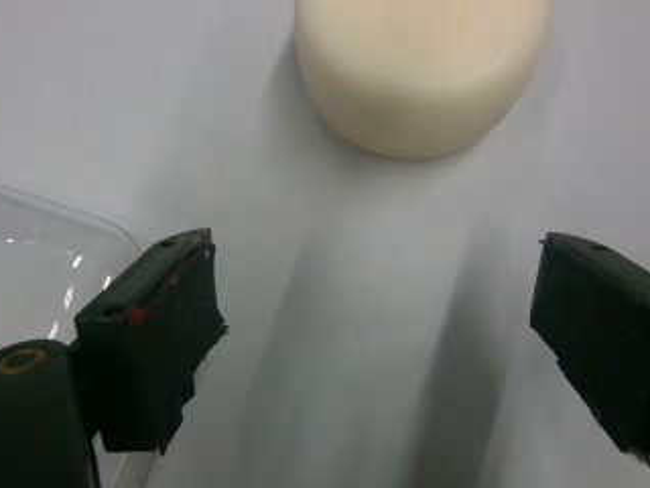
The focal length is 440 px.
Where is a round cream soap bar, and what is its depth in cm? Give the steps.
Position in the image: (417, 66)
Endpoints: (305, 79), (527, 79)
Size in pixels = 527 - 305 = 222 px
True size ≈ 5.4 cm
Distance = focal length × true size / size in pixels = 440 × 5.4 / 222 = 10.7 cm
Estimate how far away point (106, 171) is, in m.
0.142
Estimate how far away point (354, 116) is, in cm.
10.9
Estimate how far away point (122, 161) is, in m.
0.142
